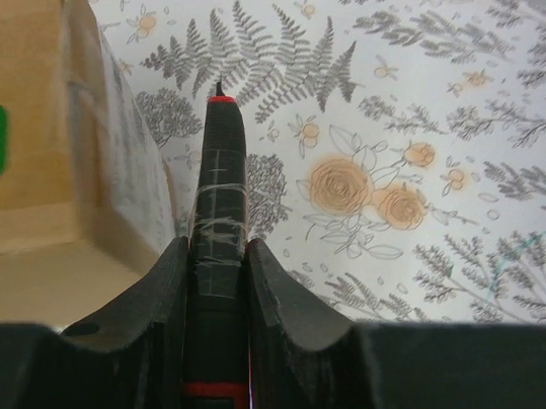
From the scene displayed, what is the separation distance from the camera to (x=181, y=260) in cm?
11.9

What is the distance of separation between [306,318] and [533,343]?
49 millimetres

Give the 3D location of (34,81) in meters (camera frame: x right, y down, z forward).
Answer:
(-0.066, -0.034, 0.113)

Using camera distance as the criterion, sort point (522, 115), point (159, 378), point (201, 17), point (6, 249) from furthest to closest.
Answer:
point (201, 17) > point (522, 115) > point (6, 249) > point (159, 378)

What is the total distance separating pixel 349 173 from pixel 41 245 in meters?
0.224

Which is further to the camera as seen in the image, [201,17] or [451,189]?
[201,17]

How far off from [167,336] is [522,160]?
286mm

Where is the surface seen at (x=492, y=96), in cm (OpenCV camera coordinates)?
(14.7, -7.3, 31.3)

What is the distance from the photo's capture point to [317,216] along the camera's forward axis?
0.950 ft

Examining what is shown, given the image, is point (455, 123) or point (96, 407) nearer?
point (96, 407)

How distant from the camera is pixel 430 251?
0.932ft

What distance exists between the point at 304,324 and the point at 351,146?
0.237m

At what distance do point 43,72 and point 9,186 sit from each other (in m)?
0.034

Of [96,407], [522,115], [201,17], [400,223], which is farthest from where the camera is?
[201,17]

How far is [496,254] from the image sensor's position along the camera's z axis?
28.4cm

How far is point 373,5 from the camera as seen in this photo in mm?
333

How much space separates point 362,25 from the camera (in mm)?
328

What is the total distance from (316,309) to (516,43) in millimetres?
316

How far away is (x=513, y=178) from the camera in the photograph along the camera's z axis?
0.297 m

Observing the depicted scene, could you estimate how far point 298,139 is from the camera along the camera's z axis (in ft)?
0.997

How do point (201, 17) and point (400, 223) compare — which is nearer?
point (400, 223)

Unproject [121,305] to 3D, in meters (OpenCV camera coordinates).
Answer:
(-0.030, 0.020, 0.085)

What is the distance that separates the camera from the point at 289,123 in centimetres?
30.7
